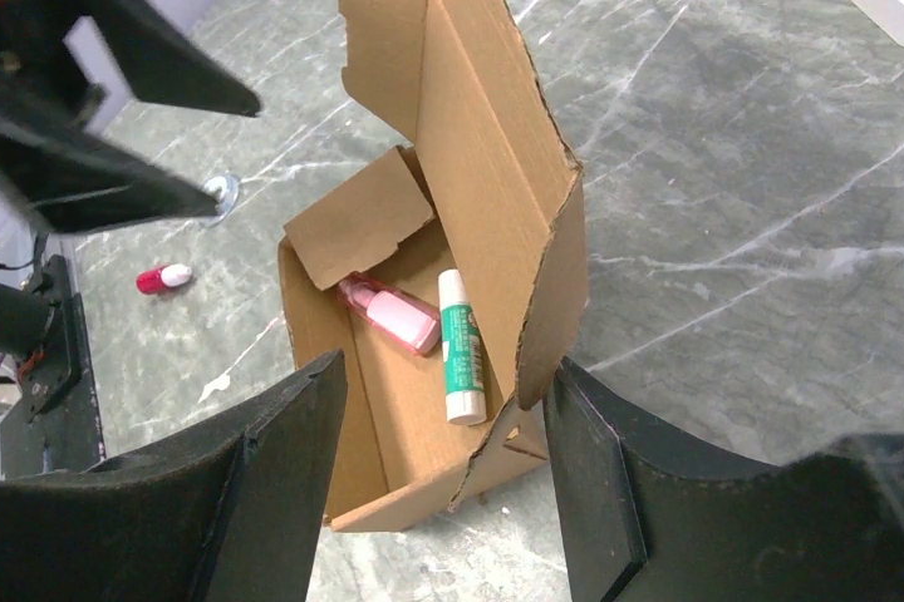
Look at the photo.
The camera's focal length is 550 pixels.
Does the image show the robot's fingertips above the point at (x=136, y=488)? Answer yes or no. Yes.
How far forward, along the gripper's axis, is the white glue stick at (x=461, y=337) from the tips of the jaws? About 83 mm, forward only.
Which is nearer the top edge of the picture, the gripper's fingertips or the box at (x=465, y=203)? The box at (x=465, y=203) is closer to the top edge than the gripper's fingertips.
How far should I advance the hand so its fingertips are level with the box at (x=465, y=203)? Approximately 102 mm.
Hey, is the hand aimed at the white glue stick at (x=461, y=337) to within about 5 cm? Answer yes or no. no
